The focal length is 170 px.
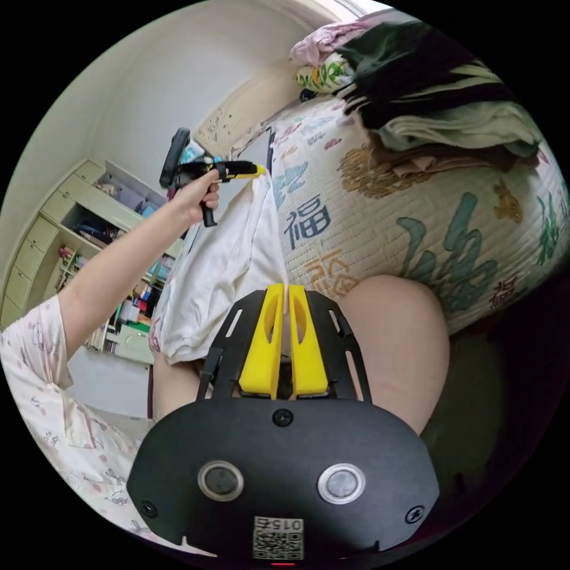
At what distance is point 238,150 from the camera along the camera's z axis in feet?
5.239

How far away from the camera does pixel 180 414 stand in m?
0.042

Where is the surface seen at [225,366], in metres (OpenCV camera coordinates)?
(-0.025, 0.034, 0.066)

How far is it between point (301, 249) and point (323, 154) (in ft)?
0.983

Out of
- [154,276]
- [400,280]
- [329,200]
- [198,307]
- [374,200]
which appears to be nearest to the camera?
[400,280]

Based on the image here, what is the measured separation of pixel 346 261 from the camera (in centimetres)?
22.1

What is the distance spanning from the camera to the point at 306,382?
2.36 inches

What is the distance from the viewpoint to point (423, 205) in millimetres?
157

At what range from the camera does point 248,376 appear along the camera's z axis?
0.204 feet

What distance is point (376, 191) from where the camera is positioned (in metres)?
0.208

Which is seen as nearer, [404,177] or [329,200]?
[404,177]

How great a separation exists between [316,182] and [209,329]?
377 millimetres

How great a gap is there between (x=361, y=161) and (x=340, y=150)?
4.00 inches

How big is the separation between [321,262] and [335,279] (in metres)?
0.033

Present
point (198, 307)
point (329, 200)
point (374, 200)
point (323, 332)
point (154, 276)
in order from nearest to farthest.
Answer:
point (323, 332) < point (374, 200) < point (329, 200) < point (198, 307) < point (154, 276)

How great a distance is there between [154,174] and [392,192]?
12.249 feet

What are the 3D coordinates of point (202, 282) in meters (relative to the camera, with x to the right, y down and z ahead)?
(-0.200, -0.014, 0.386)

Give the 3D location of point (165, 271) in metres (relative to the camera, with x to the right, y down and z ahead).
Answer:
(-2.222, -0.336, 2.711)

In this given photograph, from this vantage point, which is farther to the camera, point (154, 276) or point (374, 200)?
point (154, 276)

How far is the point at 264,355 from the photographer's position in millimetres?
71

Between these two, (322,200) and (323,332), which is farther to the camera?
(322,200)

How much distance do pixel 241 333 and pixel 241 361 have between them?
16mm

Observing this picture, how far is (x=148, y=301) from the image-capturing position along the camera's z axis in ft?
7.924
